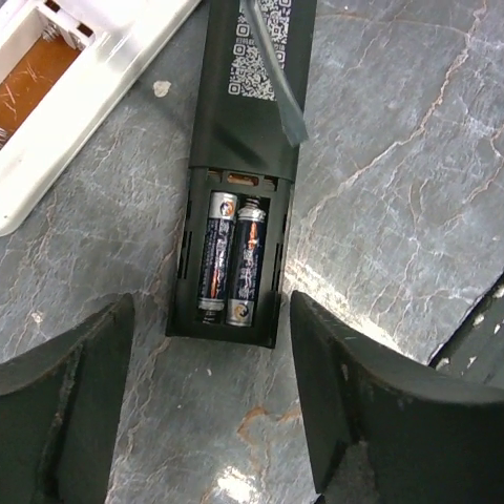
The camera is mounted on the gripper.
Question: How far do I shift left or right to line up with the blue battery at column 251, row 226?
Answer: 1.4 cm right.

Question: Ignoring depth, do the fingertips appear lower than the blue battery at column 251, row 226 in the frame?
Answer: Yes.

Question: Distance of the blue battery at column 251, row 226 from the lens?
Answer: 14.6 cm.

